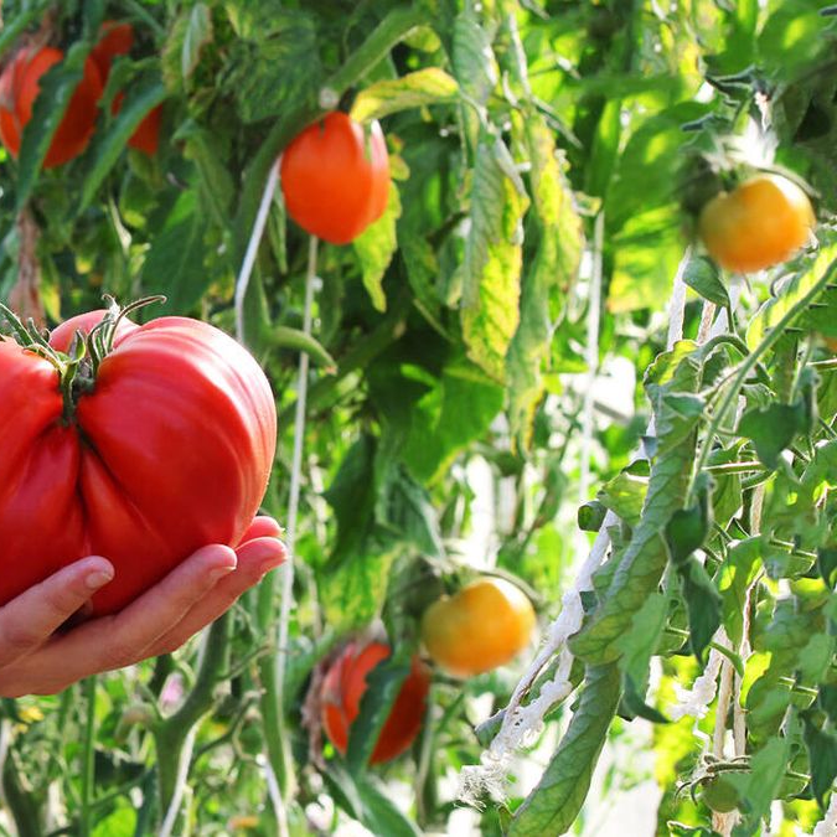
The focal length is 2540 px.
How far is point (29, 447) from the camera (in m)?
0.889
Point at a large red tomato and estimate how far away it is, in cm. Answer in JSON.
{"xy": [57, 459], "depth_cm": 89.2}
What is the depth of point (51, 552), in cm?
89.5
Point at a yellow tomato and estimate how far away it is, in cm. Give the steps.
Position in the image: (479, 628)
Endpoints: (427, 650), (531, 602)
Span in pixels = √((531 - 427)² + (650 - 602)²) = 115 px
Physical span ≈ 6.4 cm
Depth = focal length × physical span / span in pixels = 2540 × 6.4 / 115 = 141.4 cm
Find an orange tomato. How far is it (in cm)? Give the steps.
Position in the image: (336, 177)
Endpoints: (329, 239), (344, 113)
Span in pixels = √((344 - 329)² + (239 - 113)²) = 127 px
Physical span ≈ 5.9 cm
Depth = focal length × physical span / span in pixels = 2540 × 5.9 / 127 = 118.0 cm
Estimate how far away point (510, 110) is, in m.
1.148
